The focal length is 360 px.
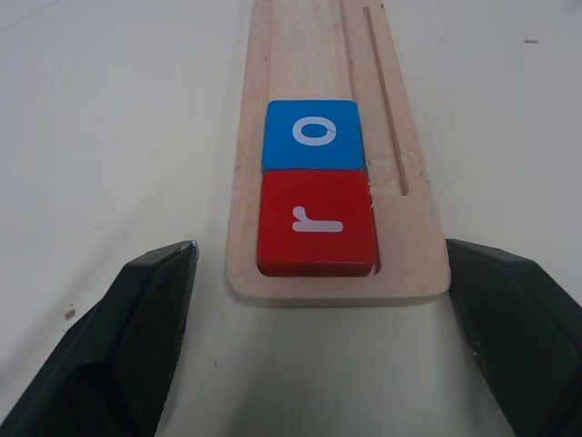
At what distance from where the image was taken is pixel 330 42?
0.494 ft

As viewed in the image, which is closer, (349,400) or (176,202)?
(349,400)

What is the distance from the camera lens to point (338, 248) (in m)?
0.087

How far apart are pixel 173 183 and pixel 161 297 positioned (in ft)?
0.187

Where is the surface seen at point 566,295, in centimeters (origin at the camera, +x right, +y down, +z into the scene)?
(5.0, 1.4, 6.5)

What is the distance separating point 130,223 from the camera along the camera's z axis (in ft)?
0.375

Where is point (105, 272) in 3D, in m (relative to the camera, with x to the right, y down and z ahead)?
(-0.055, 0.016, 0.106)

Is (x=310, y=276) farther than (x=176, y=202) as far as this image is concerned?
No

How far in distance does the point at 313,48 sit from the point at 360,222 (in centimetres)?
9.3

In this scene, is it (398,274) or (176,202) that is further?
(176,202)

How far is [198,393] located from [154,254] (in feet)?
0.117

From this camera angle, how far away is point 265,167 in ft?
0.336

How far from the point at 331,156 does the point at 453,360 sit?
0.063 m

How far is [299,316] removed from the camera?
0.097 meters

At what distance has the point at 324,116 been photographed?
11.2 cm

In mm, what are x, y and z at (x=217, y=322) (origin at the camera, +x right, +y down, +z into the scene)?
(-20, 28, 96)

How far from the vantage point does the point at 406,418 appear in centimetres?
8.3

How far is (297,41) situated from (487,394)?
14.2cm

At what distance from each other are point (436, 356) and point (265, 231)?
0.054m

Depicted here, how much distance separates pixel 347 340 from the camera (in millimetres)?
93

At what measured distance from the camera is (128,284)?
0.070m
